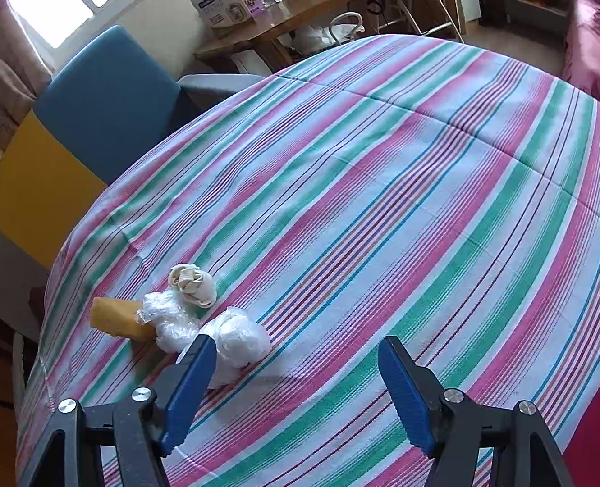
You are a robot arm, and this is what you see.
* **point (332,289) → the sponge at (116,316) length:** 188 millimetres
* **point (223,224) → the cream rolled cloth at (191,285) length:** 78 millimetres
* **point (81,196) → point (481,197) length:** 952 millimetres
* **point (405,355) → point (115,71) length:** 946 millimetres
* **camera distance the sponge at (116,316) minus point (405,355):** 105 millimetres
